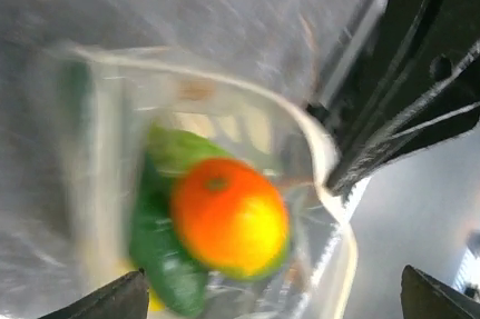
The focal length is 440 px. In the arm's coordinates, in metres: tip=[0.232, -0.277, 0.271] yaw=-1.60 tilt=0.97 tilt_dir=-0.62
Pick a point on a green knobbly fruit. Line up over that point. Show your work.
Green knobbly fruit: at (164, 256)
Where the gripper would land: (130, 234)
Gap right in the image ~ 0.015 m
Gap up in the image ~ -0.013 m
Image right, in the arm's axes = (cos(yaw), sin(yaw)) = (cos(-1.60), sin(-1.60)) = (-0.029, -1.000)
Image up, in the arm's axes = (-sin(yaw), cos(yaw)) = (1.000, -0.029)
Move = gap right * image right + gap up * image up = 0.015 * (-0.029, -1.000) + (-0.013) * (1.000, -0.029) = (-0.013, -0.015) m
Target = tip + move = (0.232, -0.277) + (-0.013, -0.015) = (0.219, -0.292) m
Distance to move = sqrt((-0.013)**2 + (-0.015)**2) = 0.01985 m
Lined up before the move (within 0.02 m)? 0.01985 < 0.02, so yes
